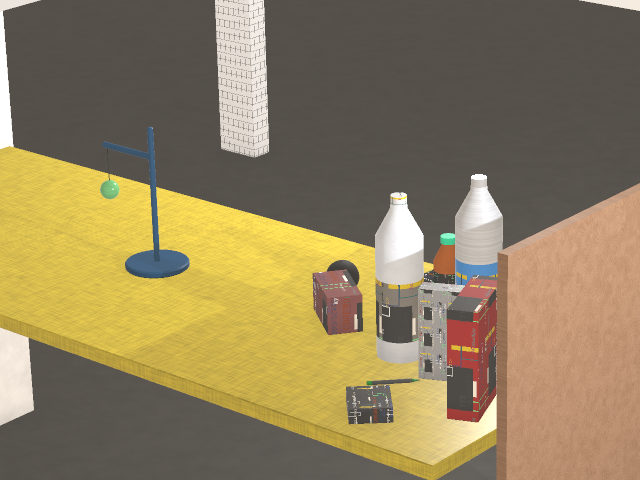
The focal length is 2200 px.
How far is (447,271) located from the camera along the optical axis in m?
4.151

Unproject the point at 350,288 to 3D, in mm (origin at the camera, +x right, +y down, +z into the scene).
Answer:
(58, 92, 4162)

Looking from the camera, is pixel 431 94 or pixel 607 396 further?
pixel 431 94

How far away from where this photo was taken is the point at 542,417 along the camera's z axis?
11.665 feet

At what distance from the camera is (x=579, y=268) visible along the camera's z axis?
11.627ft

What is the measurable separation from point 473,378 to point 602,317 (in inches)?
10.21

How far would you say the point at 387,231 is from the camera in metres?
3.944

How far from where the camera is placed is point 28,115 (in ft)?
25.706

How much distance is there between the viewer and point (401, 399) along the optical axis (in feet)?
12.702

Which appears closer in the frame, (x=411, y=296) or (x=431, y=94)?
(x=411, y=296)

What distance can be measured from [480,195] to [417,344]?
29.6 centimetres

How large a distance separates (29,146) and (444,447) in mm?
4054

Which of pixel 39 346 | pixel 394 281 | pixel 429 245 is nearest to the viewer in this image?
pixel 394 281

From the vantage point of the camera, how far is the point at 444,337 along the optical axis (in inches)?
153.90

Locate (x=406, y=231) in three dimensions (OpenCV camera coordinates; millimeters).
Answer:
(155, -15, 3939)

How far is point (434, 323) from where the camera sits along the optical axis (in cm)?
390.5

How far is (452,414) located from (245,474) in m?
1.453
